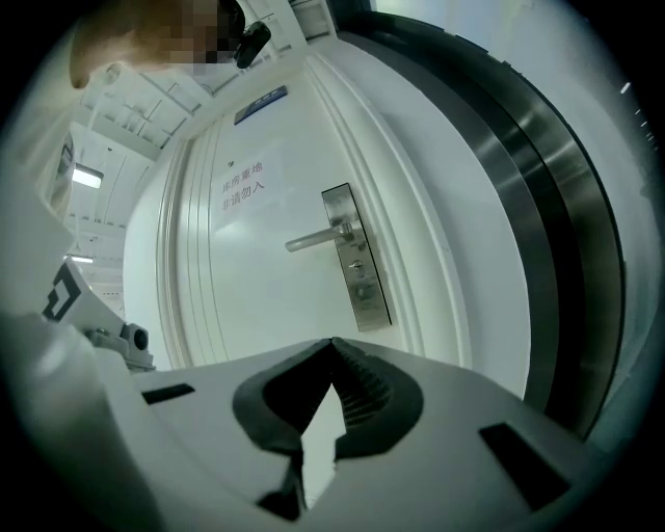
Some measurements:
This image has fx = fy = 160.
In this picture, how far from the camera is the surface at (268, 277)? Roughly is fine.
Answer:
0.39 m
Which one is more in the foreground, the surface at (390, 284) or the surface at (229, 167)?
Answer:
the surface at (390, 284)
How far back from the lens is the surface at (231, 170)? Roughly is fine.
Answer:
0.48 m
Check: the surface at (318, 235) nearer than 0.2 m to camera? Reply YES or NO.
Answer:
NO
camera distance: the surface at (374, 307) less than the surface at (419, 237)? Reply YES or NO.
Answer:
NO
